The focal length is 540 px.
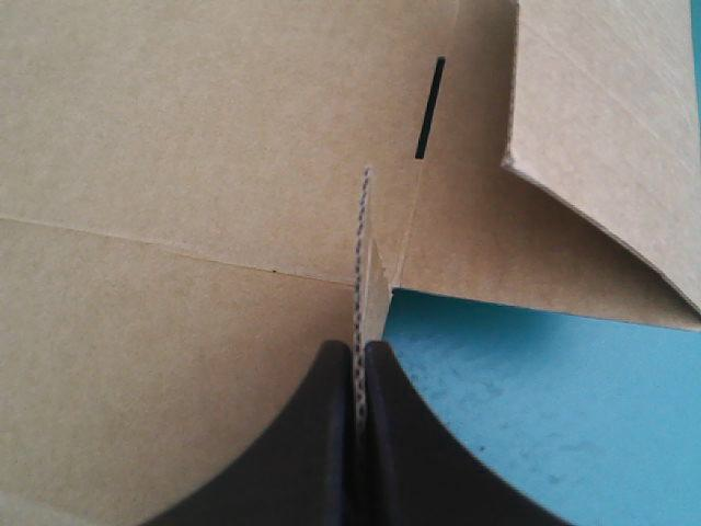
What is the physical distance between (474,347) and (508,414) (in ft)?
0.10

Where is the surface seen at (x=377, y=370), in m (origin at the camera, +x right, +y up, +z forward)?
(0.005, -0.025, 0.102)

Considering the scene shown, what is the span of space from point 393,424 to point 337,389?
0.047 feet

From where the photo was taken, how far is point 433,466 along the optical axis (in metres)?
0.07

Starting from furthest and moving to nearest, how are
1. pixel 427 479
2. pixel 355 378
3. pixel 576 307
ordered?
pixel 576 307 → pixel 355 378 → pixel 427 479

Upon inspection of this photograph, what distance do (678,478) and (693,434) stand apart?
0.80 inches

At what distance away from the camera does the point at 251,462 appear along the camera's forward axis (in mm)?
73

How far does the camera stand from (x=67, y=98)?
0.940 ft

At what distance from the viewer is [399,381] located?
9.9cm

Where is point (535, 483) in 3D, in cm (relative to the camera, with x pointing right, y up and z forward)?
(8.0, -10.6, 23.6)

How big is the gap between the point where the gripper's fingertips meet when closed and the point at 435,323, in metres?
0.14

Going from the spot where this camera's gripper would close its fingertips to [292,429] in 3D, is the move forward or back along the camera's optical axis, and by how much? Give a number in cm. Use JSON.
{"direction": "back", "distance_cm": 4.0}

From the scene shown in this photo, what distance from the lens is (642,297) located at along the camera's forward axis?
7.32 inches

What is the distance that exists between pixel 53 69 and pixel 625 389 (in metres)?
0.33

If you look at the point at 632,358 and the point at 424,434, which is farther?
the point at 632,358

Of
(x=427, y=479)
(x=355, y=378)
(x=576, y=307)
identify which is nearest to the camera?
(x=427, y=479)

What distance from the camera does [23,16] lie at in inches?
12.15

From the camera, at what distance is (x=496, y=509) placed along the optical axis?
6.3cm

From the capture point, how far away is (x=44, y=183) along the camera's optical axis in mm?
268

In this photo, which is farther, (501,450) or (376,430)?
(501,450)

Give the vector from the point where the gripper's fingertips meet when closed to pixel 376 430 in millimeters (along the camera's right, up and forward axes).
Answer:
(3, 2, -38)

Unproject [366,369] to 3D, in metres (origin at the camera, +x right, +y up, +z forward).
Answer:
(0.003, -0.025, 0.103)

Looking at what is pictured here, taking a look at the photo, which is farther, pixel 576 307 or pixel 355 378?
pixel 576 307

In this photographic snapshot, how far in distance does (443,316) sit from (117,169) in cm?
17.3

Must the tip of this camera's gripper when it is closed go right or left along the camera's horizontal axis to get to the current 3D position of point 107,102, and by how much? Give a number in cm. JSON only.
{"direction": "left", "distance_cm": 12.6}

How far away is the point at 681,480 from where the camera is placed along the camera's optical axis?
235 millimetres
